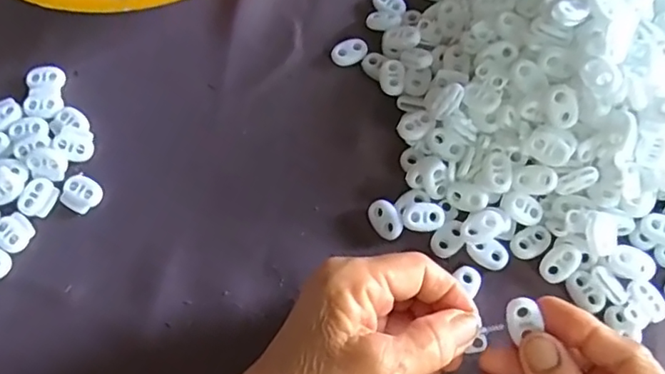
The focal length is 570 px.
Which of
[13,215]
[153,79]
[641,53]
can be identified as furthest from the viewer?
[153,79]

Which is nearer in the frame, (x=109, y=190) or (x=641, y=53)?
(x=641, y=53)

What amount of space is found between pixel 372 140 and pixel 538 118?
0.090 metres

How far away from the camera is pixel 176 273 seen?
1.000 feet

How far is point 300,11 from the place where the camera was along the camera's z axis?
1.208 ft

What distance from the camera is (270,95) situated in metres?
0.346

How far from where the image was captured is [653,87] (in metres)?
0.285

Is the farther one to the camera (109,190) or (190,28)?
(190,28)

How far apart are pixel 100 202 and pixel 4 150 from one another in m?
0.066

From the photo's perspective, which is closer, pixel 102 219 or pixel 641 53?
pixel 641 53

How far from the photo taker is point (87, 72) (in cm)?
35.5

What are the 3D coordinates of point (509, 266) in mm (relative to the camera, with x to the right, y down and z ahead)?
(93, 42, 301)

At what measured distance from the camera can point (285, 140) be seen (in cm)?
33.4

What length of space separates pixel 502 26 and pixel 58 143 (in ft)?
0.849

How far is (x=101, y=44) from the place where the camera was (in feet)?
1.179

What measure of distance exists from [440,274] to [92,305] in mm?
182

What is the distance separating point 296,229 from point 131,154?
0.106m

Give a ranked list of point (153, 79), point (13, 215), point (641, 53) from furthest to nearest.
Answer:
point (153, 79)
point (13, 215)
point (641, 53)

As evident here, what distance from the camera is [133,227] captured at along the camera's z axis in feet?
1.036

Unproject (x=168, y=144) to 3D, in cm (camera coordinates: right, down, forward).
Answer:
(-9.5, -2.5, 33.2)

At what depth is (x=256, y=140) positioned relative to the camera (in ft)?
1.096

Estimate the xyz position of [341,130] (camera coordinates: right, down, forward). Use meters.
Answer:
(0.005, -0.033, 0.335)

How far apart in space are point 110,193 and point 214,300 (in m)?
0.089
